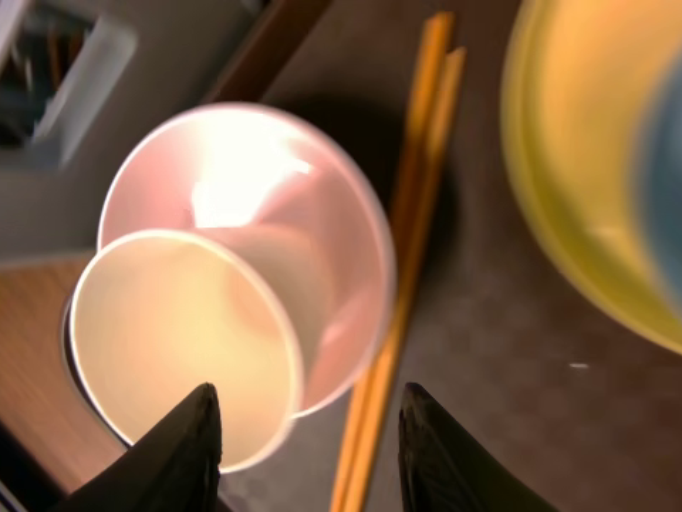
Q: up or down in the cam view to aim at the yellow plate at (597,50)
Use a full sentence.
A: In the wrist camera image, pointing straight at the yellow plate requires the gripper to move up.
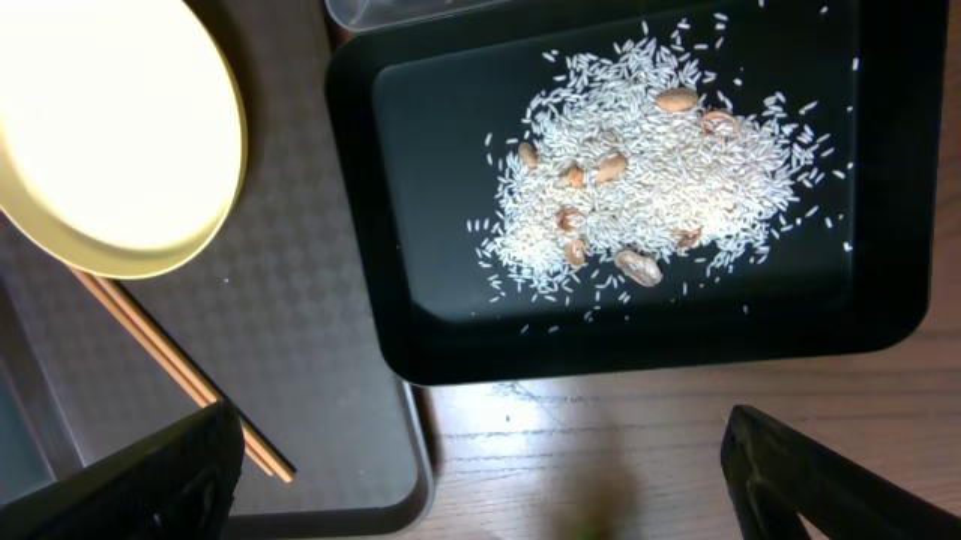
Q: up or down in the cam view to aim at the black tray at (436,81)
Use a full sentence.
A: In the wrist camera image, pointing straight at the black tray at (436,81) requires the gripper to move up.
